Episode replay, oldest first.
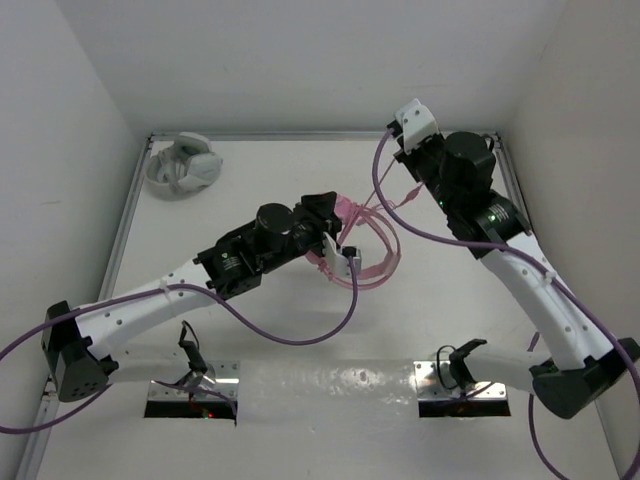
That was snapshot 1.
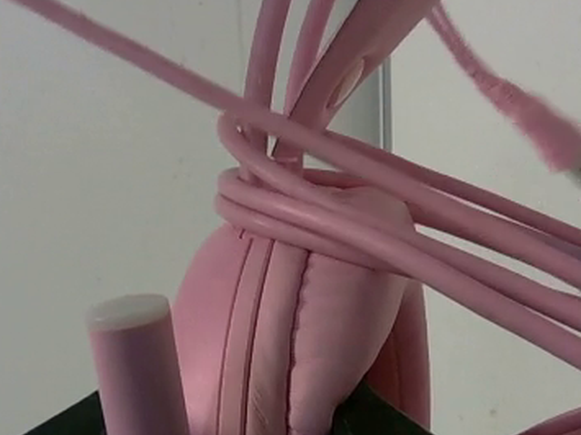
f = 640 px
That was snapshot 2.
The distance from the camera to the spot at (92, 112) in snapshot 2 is 0.68 m.
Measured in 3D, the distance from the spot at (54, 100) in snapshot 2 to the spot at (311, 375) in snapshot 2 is 0.64 m.
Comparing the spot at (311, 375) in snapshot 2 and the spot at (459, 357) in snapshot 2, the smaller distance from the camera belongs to the spot at (311, 375) in snapshot 2.
